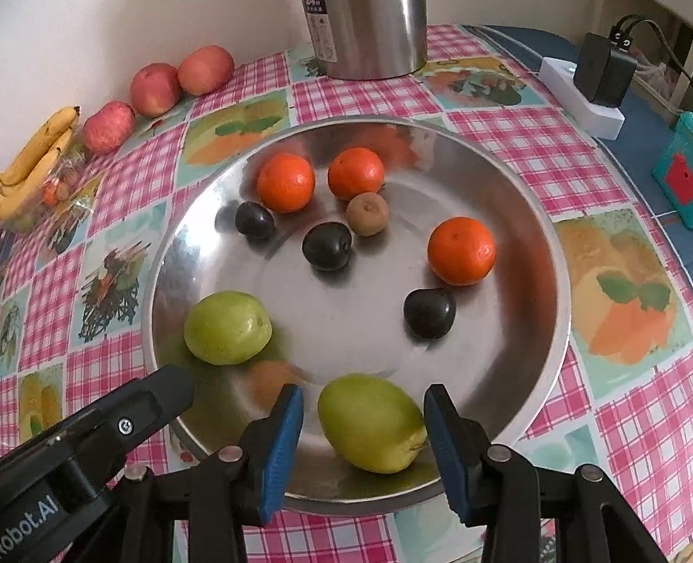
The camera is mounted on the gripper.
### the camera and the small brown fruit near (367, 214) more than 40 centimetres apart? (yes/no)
no

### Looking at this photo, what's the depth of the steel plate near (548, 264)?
I'd say 14.2 centimetres.

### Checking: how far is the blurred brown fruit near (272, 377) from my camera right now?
Its depth is about 16.8 centimetres.

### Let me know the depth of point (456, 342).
Depth: 16.0 centimetres.

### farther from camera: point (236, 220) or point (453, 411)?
Point (236, 220) is deeper.

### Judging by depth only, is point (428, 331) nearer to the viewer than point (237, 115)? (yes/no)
yes

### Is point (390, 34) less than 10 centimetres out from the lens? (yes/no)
no

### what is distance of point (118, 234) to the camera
That's 25.1 centimetres.

